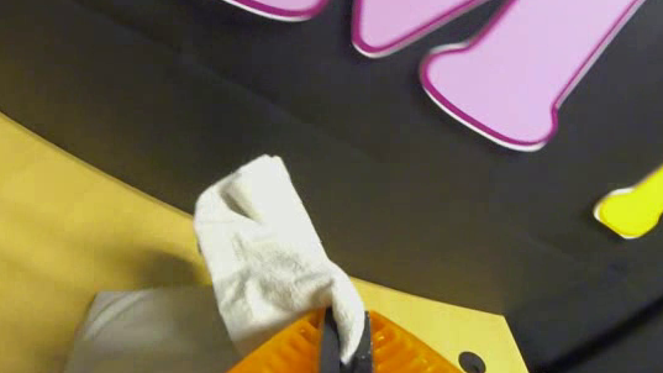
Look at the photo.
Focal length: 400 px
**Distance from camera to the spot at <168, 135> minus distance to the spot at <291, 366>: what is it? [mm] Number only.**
257

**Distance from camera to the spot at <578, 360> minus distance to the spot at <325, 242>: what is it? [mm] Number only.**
194

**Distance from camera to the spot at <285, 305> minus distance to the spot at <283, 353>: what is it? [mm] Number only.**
38

